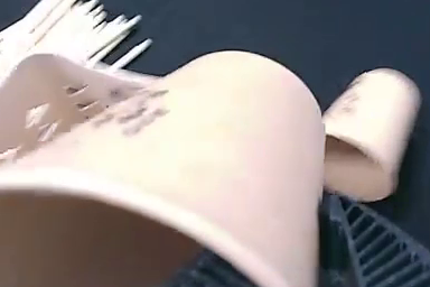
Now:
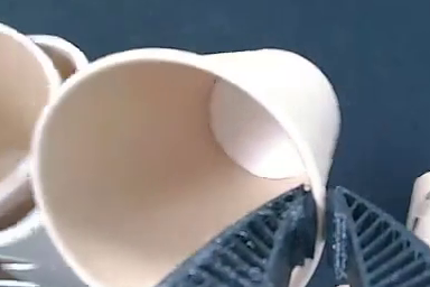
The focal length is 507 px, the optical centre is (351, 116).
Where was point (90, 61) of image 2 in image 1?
hidden
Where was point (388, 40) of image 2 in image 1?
out of view
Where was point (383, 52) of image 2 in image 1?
out of view
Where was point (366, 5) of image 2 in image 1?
out of view
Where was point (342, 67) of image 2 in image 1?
out of view
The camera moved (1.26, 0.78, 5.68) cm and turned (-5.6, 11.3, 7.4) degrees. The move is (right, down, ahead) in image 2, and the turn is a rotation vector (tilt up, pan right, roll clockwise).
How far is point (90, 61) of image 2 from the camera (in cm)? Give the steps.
In image 1: hidden, so can't triangulate
Estimated depth ~ 35.3 cm
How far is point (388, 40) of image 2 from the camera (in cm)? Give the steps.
In image 1: out of view, so can't triangulate
Estimated depth ~ 44.8 cm
